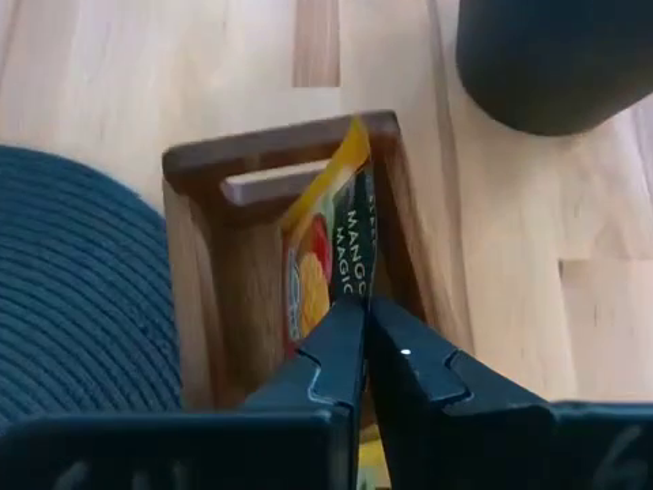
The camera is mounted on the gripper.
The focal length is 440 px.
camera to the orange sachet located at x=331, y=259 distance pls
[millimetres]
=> 118
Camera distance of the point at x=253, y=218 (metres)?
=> 0.175
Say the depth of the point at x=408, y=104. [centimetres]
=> 20.4
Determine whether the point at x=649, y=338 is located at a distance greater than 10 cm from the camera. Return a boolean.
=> true
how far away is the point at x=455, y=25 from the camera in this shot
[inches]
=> 8.5
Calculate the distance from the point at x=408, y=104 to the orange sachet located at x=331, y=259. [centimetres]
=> 11.6
